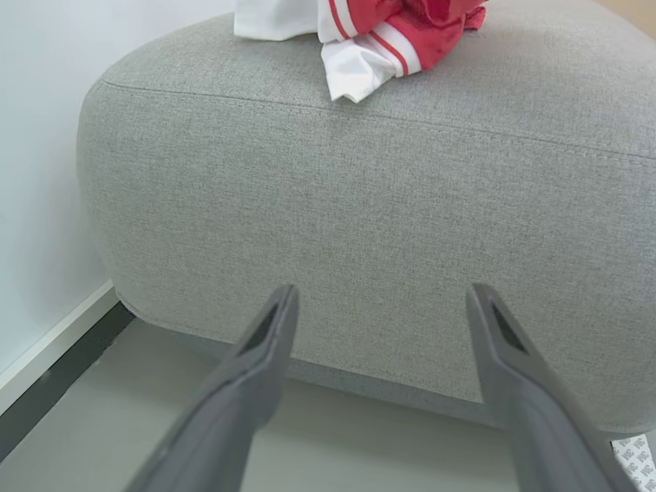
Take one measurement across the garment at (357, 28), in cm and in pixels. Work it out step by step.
Physical span: about 19.3 cm
Edges: (234, 28), (476, 28)
Span in pixels = 476 - 234 = 242 px
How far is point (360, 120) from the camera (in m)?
0.282
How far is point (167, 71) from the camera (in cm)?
32.1
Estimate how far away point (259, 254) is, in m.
0.320
